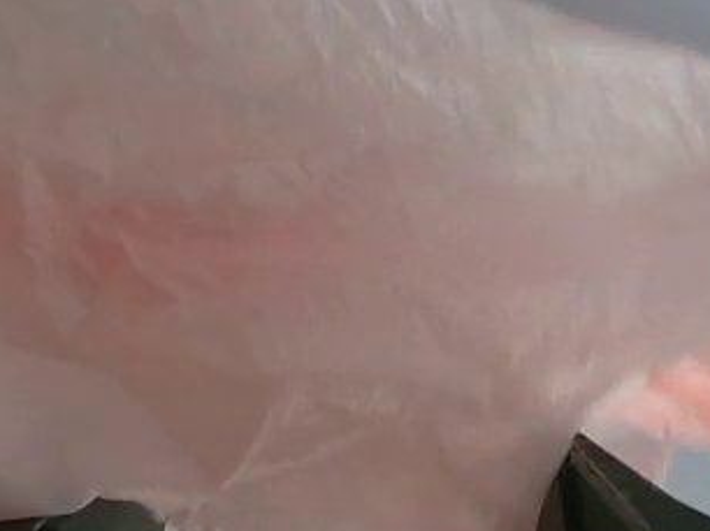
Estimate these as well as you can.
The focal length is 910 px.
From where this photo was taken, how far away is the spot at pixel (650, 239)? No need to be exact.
17 centimetres.

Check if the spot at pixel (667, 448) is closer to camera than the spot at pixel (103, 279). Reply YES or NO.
NO.

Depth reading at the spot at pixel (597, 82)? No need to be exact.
17 centimetres.

